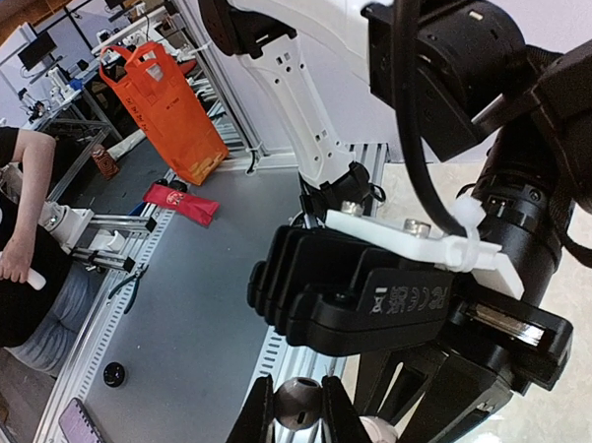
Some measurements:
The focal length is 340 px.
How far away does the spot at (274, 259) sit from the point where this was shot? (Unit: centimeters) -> roughly 7.8cm
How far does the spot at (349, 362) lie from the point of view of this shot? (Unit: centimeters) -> roughly 42.6cm
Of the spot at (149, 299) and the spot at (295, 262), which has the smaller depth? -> the spot at (295, 262)
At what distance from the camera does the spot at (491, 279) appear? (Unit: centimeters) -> roughly 10.3cm
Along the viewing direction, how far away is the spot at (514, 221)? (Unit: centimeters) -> roughly 12.5cm
